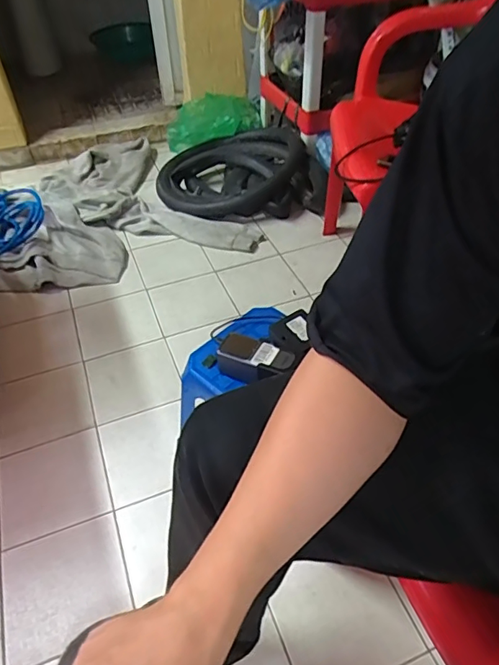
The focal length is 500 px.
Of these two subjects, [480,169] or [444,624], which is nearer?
[480,169]

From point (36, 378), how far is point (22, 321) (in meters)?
0.232

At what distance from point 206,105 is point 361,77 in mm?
979

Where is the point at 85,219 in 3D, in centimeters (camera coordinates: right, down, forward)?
(-53.7, -36.9, 162.8)

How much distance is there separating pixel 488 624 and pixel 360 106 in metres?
1.151

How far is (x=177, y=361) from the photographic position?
1219 millimetres

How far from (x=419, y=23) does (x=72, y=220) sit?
115.2cm

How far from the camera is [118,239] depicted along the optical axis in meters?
1.571

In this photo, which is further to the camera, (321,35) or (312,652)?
(321,35)

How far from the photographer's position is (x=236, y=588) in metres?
0.308

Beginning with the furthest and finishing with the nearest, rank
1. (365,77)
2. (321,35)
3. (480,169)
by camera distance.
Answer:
(321,35) → (365,77) → (480,169)

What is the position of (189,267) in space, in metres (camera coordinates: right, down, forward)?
(-0.178, -0.193, 1.477)

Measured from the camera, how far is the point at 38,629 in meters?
0.796

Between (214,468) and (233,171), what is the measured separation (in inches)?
60.54

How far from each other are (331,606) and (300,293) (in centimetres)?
78.9

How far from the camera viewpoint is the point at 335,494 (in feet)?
1.159

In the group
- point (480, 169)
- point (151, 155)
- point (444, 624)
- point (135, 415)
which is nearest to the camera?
point (480, 169)

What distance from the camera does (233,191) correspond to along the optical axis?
167.7cm

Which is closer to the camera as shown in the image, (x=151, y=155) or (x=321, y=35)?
(x=321, y=35)

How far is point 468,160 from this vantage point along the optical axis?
0.253 metres

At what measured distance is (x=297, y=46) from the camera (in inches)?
68.05

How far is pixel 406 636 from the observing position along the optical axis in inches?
30.28

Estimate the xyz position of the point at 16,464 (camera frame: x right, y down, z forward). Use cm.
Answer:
(-47.4, 27.0, 101.2)
